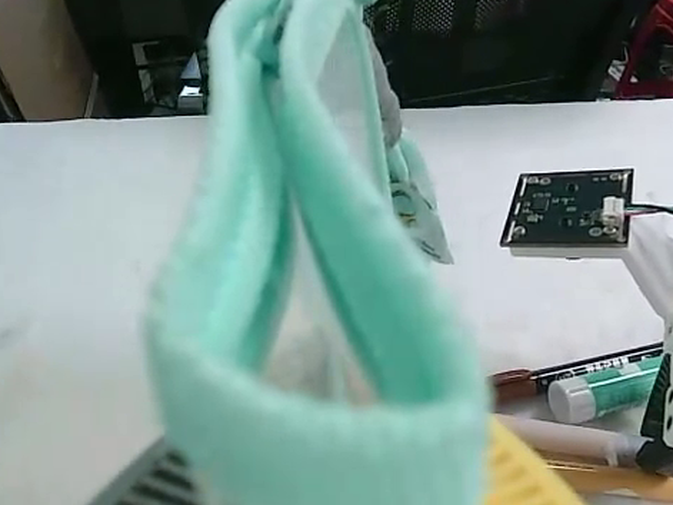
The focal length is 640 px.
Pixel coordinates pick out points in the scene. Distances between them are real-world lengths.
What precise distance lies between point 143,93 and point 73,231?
3.587 feet

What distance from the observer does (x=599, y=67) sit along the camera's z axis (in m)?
0.622

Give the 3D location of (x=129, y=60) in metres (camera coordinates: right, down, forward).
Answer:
(-0.432, -0.400, 1.355)

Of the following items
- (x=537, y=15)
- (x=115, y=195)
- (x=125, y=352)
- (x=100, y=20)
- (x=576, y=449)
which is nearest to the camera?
(x=576, y=449)

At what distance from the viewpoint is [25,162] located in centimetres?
45.5

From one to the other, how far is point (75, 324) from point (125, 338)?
0.030m

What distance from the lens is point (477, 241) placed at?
1.270 ft

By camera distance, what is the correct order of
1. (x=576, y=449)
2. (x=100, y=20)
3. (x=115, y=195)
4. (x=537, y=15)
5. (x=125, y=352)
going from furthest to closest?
(x=100, y=20) → (x=537, y=15) → (x=115, y=195) → (x=125, y=352) → (x=576, y=449)

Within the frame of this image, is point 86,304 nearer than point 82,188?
Yes

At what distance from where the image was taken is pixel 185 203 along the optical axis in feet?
1.375

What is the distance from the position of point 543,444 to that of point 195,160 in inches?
11.84

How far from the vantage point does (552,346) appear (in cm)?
32.3

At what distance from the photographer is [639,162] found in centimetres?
45.4

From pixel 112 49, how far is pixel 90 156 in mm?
972

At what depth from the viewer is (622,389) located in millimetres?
281

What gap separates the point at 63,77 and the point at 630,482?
1166mm

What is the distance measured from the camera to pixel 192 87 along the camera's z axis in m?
0.724

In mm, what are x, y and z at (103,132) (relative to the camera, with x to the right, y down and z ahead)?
(-173, -90, 486)

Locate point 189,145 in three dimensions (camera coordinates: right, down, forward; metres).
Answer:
(-0.107, -0.078, 0.473)

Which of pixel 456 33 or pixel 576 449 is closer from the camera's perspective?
pixel 576 449

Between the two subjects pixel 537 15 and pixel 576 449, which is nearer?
pixel 576 449

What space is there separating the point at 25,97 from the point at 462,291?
0.879 meters

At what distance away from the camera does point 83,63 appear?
4.227ft
